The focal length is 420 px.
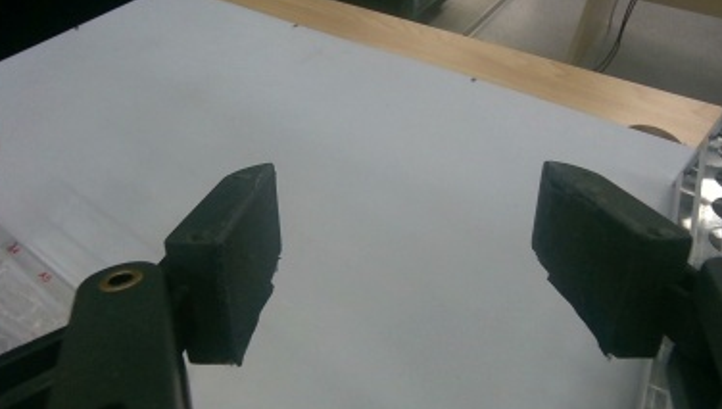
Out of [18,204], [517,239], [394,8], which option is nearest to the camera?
[517,239]

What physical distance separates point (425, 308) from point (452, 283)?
2.2 centimetres

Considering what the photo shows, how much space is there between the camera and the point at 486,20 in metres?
1.825

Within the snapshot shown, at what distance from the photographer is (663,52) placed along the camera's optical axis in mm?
1603

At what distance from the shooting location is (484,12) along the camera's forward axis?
186.9 cm

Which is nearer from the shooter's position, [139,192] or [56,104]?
[139,192]

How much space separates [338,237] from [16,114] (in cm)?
30.4

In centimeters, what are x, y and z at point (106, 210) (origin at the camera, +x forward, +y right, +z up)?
(28.2, -16.8, -0.4)

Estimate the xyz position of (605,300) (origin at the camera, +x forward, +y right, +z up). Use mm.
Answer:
(79, 47, -19)

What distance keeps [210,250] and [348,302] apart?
174 mm

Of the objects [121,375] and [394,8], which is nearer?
[121,375]

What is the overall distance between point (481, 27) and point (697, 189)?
177.5 cm

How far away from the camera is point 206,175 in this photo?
0.981 feet

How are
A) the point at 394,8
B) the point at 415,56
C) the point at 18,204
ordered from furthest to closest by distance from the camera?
the point at 394,8, the point at 415,56, the point at 18,204

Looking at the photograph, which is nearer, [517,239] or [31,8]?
[517,239]

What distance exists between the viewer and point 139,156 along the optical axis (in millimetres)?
315

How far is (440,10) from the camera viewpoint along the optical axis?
1.891 metres

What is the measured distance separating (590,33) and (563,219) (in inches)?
62.42

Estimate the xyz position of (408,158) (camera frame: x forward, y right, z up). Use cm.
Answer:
(30.1, 3.4, 3.3)

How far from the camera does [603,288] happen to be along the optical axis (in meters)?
0.079

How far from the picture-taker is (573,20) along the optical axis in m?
1.803

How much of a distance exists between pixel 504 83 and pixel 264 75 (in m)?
0.224

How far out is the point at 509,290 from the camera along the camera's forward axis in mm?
230
